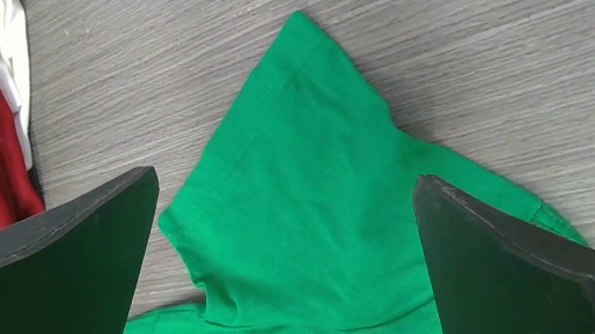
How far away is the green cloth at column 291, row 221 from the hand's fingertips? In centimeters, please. 11.3
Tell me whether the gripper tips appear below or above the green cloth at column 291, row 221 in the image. above
